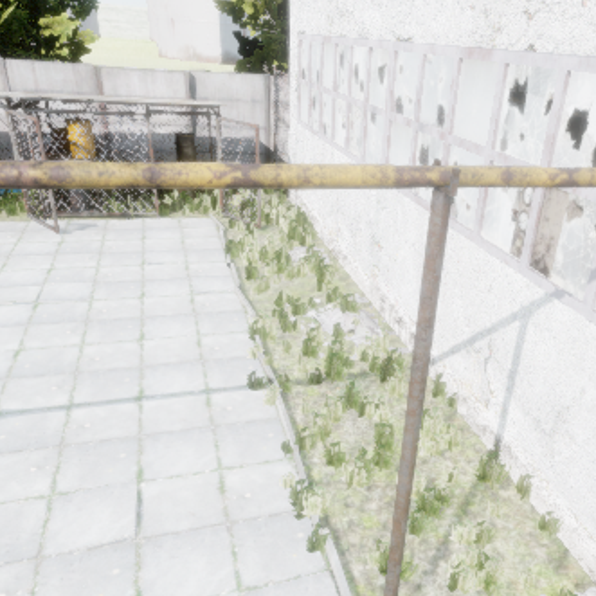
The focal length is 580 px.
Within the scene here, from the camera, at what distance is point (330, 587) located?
19.1 feet

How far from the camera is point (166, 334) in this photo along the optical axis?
11356 mm

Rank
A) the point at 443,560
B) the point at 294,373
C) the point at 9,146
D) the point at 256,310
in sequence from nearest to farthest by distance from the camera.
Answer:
the point at 443,560 → the point at 294,373 → the point at 256,310 → the point at 9,146

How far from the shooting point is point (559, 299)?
250 inches

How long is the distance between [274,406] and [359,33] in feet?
27.0

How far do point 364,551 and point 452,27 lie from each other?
24.0 feet

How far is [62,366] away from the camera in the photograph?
10214mm

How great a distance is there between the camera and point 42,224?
1706 centimetres

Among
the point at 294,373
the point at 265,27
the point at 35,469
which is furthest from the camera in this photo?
the point at 265,27

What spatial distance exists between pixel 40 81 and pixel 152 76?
361cm

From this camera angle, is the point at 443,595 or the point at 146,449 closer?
the point at 443,595

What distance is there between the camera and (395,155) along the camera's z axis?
69.4 ft

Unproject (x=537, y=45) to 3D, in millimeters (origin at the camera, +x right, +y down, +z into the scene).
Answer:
(2765, -2854, 6558)

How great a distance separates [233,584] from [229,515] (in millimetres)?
1014

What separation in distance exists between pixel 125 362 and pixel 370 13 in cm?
821

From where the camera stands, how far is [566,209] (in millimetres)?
6275

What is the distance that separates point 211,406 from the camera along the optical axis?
29.9 feet

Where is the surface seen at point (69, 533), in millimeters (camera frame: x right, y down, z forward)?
(-2541, 2700, 6705)

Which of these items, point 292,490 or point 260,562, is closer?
point 260,562

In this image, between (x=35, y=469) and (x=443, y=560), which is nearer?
(x=443, y=560)

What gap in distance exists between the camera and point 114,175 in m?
2.98

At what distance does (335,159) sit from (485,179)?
11.9 m

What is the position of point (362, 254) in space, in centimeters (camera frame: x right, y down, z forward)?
(156, -94, 1330)
